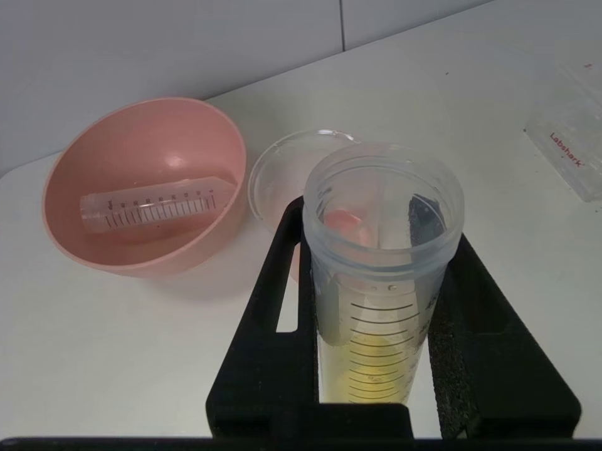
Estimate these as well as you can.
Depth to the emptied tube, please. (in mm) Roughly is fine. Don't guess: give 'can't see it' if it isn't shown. 328mm
